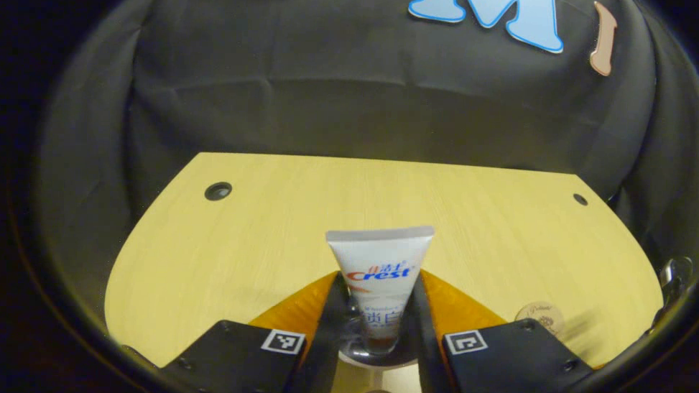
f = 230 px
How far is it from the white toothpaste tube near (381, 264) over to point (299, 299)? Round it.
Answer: 5 centimeters.
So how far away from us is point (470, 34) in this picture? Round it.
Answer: 33 centimeters.
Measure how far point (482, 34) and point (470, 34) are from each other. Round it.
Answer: 3 centimeters.
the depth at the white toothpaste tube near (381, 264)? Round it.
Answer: 9 centimeters.
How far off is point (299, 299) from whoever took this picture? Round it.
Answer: 11 centimeters.
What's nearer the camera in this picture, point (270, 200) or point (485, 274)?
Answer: Point (485, 274).
